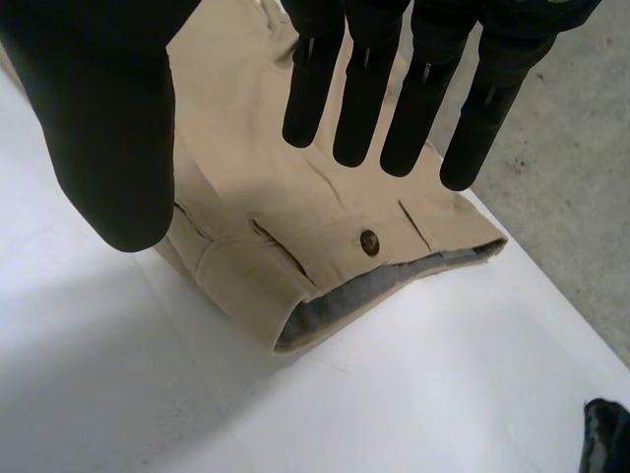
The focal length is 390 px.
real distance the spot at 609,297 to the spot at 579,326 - 7.0 cm.
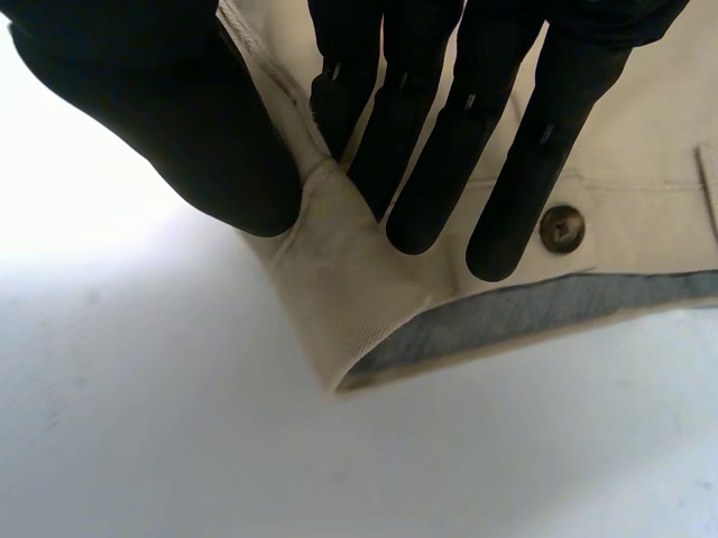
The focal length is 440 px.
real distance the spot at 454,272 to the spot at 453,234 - 1.5 cm.
